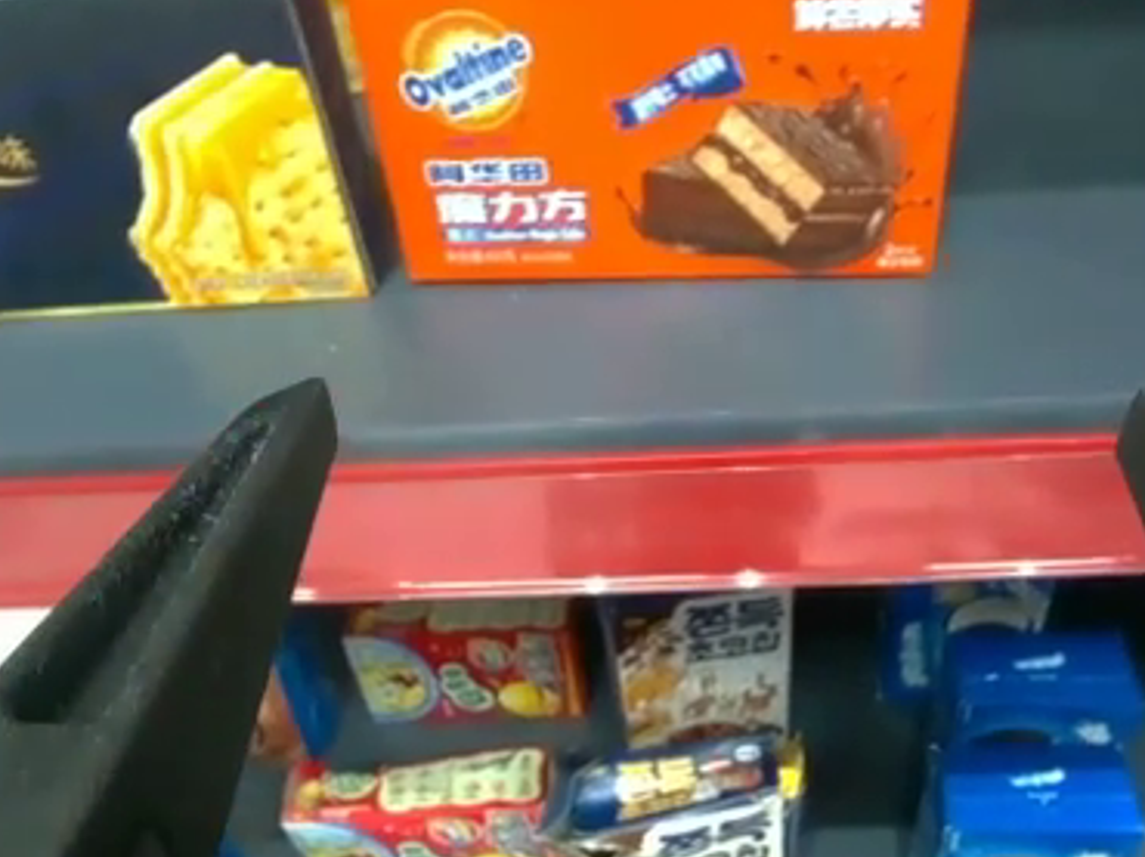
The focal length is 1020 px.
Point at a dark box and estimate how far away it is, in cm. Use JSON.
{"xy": [72, 122], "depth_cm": 28.8}
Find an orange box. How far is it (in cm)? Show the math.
Location: (663, 91)
Edges: (368, 102), (956, 93)
Size in the image = √((956 - 368)² + (102 - 93)²) = 588 px
True size ≈ 16.8 cm
Depth = focal length × true size / size in the image = 1020 × 16.8 / 588 = 29.1 cm
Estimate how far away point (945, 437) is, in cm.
26.6
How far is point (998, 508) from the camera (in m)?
0.265
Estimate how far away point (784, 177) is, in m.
0.305
